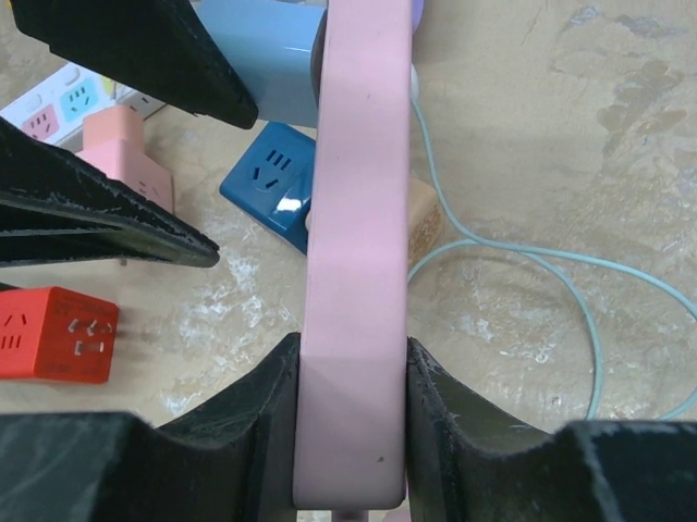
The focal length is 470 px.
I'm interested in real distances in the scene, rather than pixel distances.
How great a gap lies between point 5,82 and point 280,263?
39.5cm

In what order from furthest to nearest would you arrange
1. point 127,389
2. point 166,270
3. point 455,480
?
point 166,270 → point 127,389 → point 455,480

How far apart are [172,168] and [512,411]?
0.313 meters

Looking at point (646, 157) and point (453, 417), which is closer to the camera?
point (453, 417)

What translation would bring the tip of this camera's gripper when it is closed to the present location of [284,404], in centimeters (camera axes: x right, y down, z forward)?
(-1.5, 0.2, -4.9)

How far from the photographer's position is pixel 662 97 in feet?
0.946

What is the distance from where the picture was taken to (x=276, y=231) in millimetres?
275

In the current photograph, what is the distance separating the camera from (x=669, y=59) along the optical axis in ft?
0.967

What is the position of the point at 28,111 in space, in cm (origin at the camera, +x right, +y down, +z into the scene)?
(-28.1, -13.2, 42.0)

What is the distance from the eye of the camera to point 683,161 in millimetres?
273

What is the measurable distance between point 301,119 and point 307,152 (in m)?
0.108

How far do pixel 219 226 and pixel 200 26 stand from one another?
22.6cm

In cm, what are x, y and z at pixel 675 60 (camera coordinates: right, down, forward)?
(20.8, -12.8, 29.3)

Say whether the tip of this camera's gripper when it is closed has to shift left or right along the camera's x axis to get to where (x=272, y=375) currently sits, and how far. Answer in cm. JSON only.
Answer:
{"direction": "left", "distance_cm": 1.9}

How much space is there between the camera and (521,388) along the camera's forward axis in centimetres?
26.2

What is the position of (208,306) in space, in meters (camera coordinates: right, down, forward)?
(-0.100, 0.032, 0.339)

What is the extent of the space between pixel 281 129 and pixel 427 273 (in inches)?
4.99

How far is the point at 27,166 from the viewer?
97 millimetres

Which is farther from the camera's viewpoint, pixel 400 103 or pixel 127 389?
pixel 127 389

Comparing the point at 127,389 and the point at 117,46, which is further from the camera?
the point at 127,389

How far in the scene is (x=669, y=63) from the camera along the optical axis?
294 millimetres

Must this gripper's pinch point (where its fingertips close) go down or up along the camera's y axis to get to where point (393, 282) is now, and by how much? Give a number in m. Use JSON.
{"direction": "up", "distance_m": 0.023}

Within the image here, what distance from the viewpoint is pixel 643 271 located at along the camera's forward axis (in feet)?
0.856

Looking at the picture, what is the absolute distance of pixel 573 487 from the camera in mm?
37

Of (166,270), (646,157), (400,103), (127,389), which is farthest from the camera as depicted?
(166,270)

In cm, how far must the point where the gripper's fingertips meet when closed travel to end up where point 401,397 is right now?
3.4

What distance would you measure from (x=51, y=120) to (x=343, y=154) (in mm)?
382
